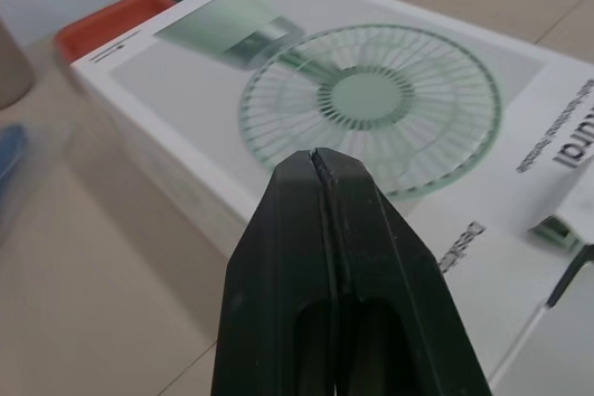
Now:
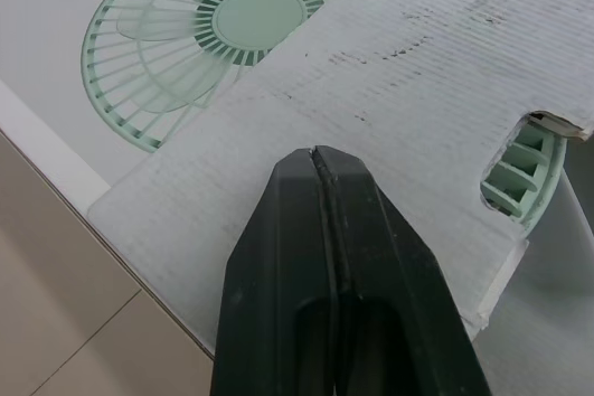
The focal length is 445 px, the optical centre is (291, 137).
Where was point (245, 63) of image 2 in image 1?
[358, 129]
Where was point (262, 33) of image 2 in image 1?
[368, 108]
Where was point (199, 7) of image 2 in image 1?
[320, 88]
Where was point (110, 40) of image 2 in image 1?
[258, 111]
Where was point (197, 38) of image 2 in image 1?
[321, 111]
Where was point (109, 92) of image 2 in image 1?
[262, 147]
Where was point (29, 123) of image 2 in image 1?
[208, 168]
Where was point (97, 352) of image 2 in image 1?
hidden
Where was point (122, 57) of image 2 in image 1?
[268, 123]
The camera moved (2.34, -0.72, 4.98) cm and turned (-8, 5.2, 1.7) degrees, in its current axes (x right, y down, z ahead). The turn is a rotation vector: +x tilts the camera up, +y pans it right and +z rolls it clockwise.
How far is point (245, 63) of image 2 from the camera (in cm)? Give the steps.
In image 1: (358, 129)
Lens distortion: small
With the camera's turn undone = (358, 129) rotated by (8, -5.2, -1.7) degrees = (316, 65)
Parallax in x = 316 − 245 = 71 px
Pixels from centre = 316 − 291 = 25 px
Depth = (focal length × move right − pixels from centre × move ahead) / parallax = (445 × 2.34 − 25 × 4.98) / 71 = (1041.3 − 124.5) / 71 = 916.8 / 71 = 12.9 cm
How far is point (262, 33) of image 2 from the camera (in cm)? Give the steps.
In image 1: (368, 108)
Lens distortion: small
With the camera's turn undone = (368, 108) rotated by (8, -5.2, -1.7) degrees = (326, 44)
Parallax in x = 326 − 262 = 64 px
Pixels from centre = 326 − 291 = 35 px
Depth = (focal length × move right − pixels from centre × move ahead) / parallax = (445 × 2.34 − 35 × 4.98) / 64 = (1041.3 − 174.3) / 64 = 867 / 64 = 13.5 cm
